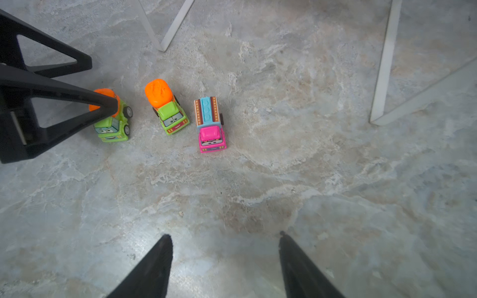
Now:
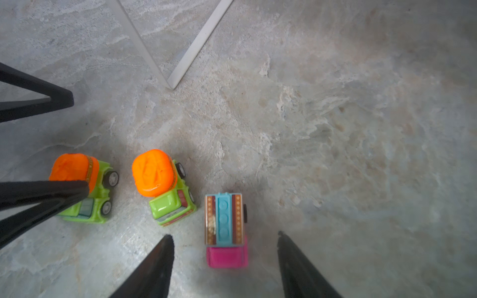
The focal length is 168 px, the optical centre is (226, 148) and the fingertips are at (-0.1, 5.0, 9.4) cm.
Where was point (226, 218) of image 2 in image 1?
[207, 109]
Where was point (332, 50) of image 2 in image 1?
[274, 15]
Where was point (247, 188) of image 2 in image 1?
[223, 107]
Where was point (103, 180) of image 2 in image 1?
[123, 111]
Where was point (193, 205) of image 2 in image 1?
[187, 118]
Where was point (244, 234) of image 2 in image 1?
[220, 119]
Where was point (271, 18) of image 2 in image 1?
out of view
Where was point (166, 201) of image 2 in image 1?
[169, 108]
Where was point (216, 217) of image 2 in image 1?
[201, 110]
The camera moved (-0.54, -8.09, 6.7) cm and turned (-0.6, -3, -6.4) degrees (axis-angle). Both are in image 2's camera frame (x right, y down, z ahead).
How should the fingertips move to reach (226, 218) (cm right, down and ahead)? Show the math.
Same point in image 1: (207, 109)
Lens distortion: small
With the camera's turn undone = (207, 109) rotated by (0.6, 3, 6.4) degrees = (220, 106)
Disparity in y = 106 − 218 = -112 px
Pixels from centre = 106 − 148 = -42 px
Depth = (focal length × move down − pixels from centre × move ahead) / disparity = (168 × (-8.09) − (-42) × 6.7) / (-112) = (-1359.12 − (-281.4)) / (-112) = -1077.72 / (-112) = 9.6 cm
Right of the camera ≈ 0.0 cm
Down from the camera ≈ 3.8 cm
From the fingertips = (right, down, depth) − fingertips = (0.0, 3.8, 9.6) − (-0.1, 5.0, 9.4) = (0.1, -1.2, 0.2) cm
Between the fingers? maybe
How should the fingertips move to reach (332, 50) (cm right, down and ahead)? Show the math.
Same point in image 1: (274, 15)
Lens distortion: small, but non-square pixels can throw off triangulation
Depth ≈ 16.9 cm
Right of the camera ≈ 10.8 cm
Down from the camera ≈ -9.3 cm
From the fingertips = (right, down, depth) − fingertips = (10.8, -9.3, 16.9) − (-0.1, 5.0, 9.4) = (10.9, -14.3, 7.5) cm
Between the fingers? no
